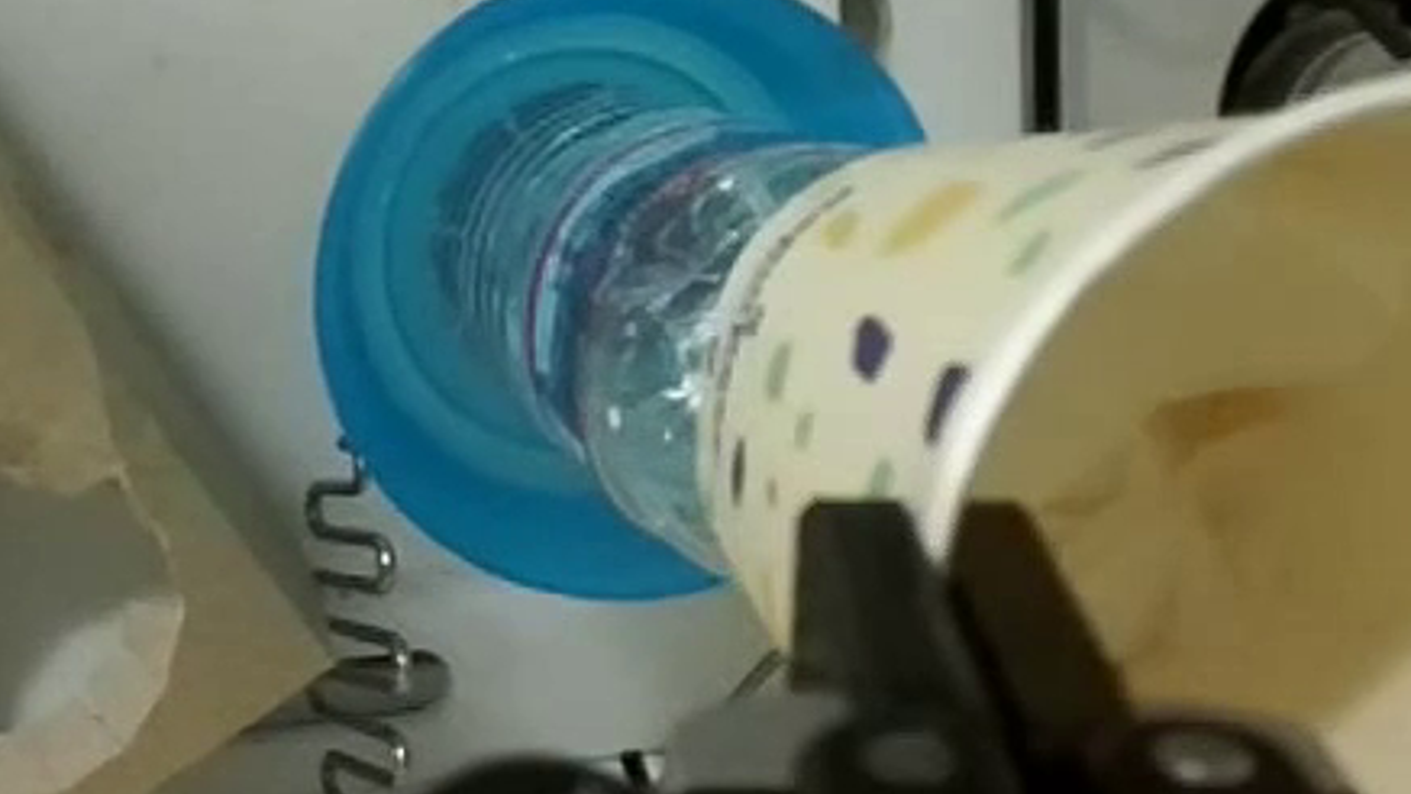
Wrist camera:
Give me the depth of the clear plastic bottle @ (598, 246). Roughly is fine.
Approximately 347 mm.
